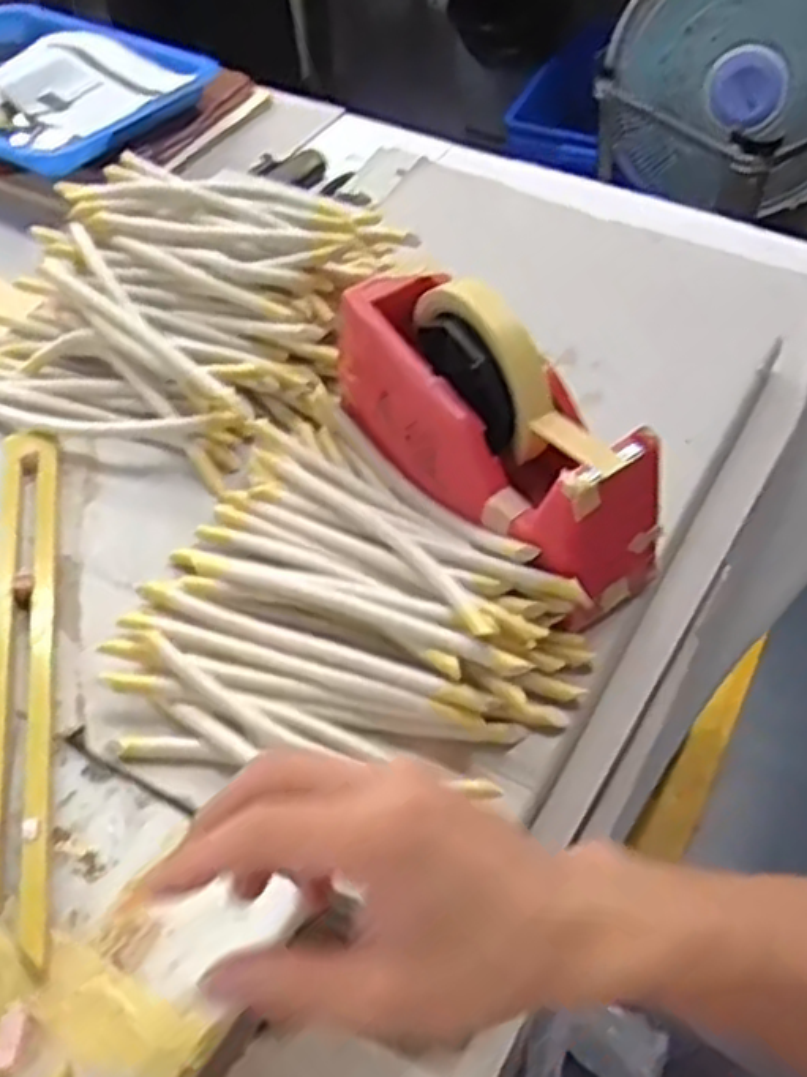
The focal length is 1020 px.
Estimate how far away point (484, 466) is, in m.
0.504
